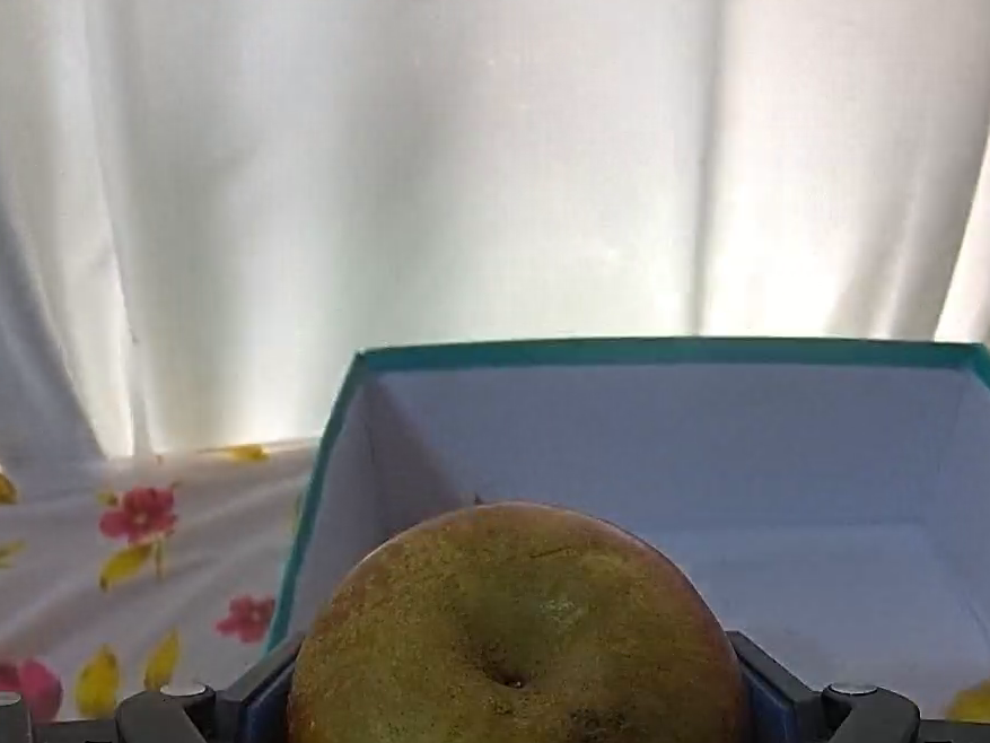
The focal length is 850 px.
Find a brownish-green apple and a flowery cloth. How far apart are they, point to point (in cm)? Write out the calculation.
Brownish-green apple: pixel (514, 692), depth: about 10.1 cm
Flowery cloth: pixel (169, 570), depth: about 39.5 cm
Gap across the image: about 17.4 cm
Depth gap = 39.5 - 10.1 = 29.4 cm
Distance = sqrt(gap across the image^2 + depth gap^2) = sqrt(17.4^2 + 29.4^2) = 34.2 cm
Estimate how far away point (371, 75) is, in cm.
35.8
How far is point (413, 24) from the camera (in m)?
0.347
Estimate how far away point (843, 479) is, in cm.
38.8
